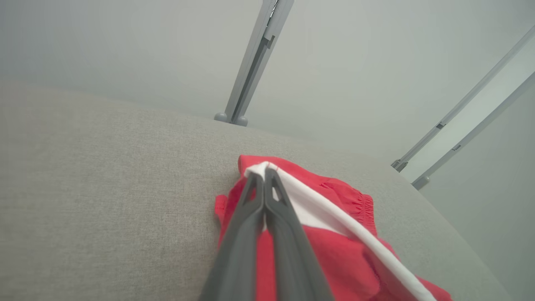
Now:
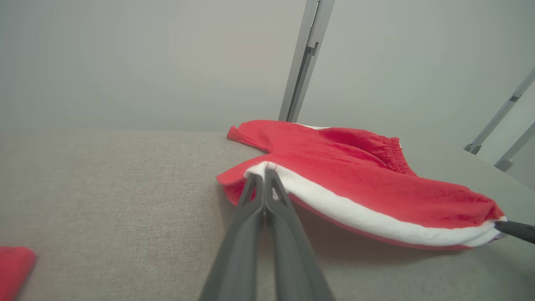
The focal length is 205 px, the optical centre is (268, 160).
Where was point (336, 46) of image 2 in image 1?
[292, 44]
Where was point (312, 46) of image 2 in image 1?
[269, 38]
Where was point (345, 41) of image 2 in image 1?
[300, 41]
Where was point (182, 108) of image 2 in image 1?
[116, 73]
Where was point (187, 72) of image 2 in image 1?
[126, 34]
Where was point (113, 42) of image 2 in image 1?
out of view
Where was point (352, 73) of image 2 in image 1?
[304, 75]
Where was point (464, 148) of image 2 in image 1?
[393, 163]
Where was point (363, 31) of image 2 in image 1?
[319, 35]
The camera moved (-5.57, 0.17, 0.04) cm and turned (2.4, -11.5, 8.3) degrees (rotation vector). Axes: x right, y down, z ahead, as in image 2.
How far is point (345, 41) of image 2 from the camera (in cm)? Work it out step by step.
Same point in image 1: (300, 41)
Lens distortion: small
Without the rotation = (300, 41) rotated by (-2.4, 11.5, -8.3) degrees = (325, 41)
Shift in x = 325 − 345 = -20 px
Pixels from centre = 325 − 268 = 57 px
Depth = (focal length × move right − pixels from centre × move ahead) ÷ shift = (205 × (-5.57) − 57 × 0.04) ÷ (-20) = (-1141.85 − 2.28) ÷ (-20) = -1144.13 ÷ (-20) = 57.2 cm
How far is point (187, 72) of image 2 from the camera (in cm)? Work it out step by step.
Same point in image 1: (126, 34)
Lens distortion: too large to triangulate
Depth ≈ 50.8 cm
